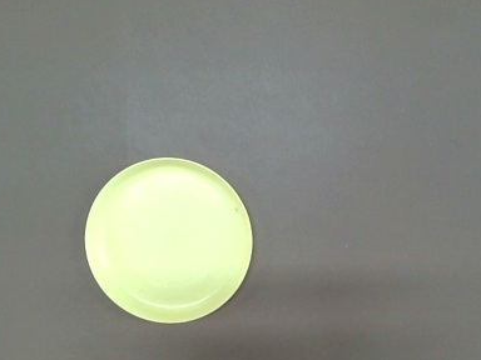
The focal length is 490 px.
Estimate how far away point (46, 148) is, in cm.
54.3
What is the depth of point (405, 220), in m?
0.556
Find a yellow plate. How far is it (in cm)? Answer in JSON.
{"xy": [167, 229], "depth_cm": 55.1}
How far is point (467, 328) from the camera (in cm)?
57.1
